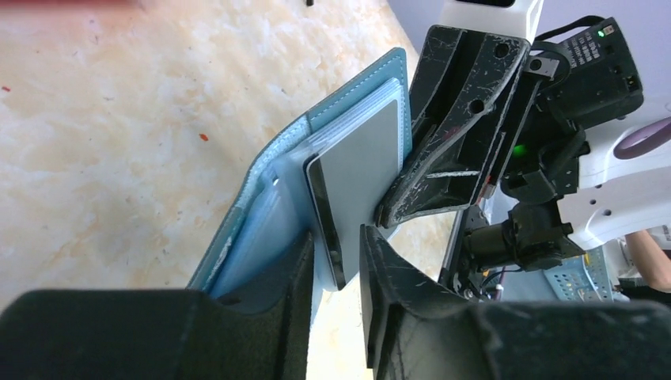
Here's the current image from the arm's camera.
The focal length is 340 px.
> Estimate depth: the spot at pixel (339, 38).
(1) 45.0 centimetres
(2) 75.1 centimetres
1
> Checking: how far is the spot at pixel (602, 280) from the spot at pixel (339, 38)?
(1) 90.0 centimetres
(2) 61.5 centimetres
1
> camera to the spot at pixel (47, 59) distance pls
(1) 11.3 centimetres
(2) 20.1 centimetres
2
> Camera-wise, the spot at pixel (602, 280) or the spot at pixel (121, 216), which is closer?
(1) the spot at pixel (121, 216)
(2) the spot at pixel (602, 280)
1
